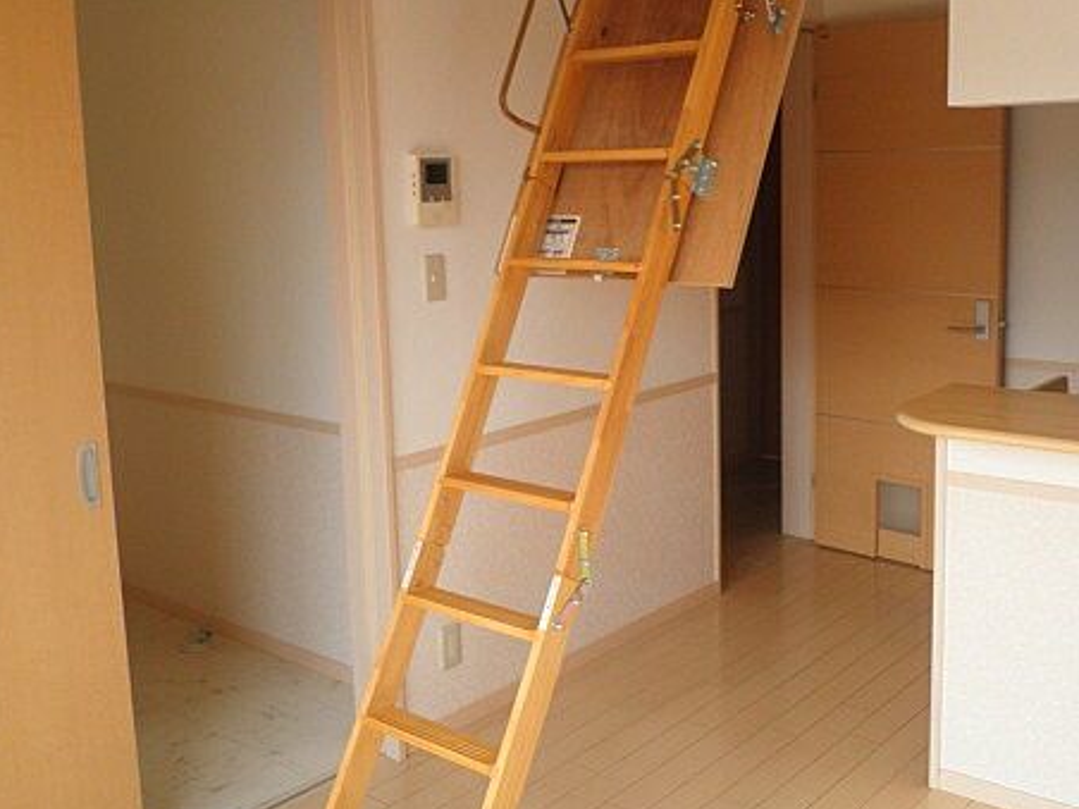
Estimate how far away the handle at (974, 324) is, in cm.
394.8
